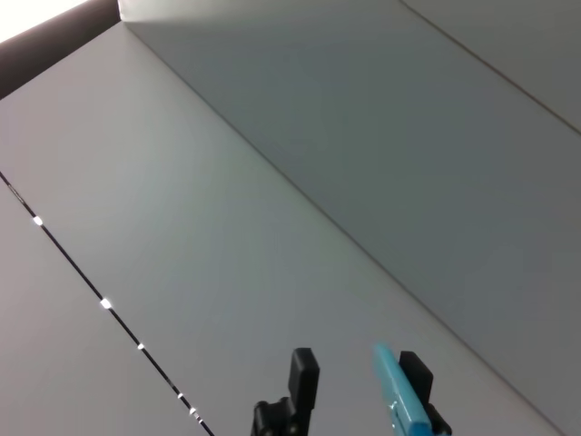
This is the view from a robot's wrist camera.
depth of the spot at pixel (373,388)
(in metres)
0.781
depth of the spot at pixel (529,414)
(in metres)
0.772
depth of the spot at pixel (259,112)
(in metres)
0.873
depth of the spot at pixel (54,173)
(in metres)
0.939
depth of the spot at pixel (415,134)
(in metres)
0.634
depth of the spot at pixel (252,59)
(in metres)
0.801
